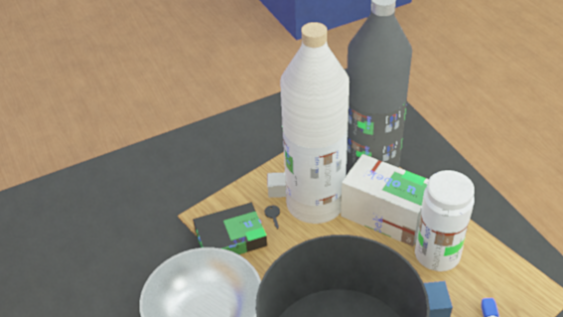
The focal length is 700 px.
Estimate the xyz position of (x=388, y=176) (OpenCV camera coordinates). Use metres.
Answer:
(0.153, 0.026, 0.991)

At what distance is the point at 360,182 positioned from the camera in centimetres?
98.4

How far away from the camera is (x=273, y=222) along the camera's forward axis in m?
1.037

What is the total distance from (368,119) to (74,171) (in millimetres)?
484

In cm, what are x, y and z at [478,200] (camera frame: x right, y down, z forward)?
(30.1, 6.4, 105.5)

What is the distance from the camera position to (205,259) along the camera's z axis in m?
0.956

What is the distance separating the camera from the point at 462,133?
6.867ft

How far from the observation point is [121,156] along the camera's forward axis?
45.39 inches

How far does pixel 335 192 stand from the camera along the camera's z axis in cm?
99.7

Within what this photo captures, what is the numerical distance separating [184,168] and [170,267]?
0.226 meters

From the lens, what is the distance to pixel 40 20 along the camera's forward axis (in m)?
2.603

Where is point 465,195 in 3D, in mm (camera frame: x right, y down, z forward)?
(231, 46, 868)

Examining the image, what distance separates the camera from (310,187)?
977 millimetres

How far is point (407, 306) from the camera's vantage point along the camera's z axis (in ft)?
2.870
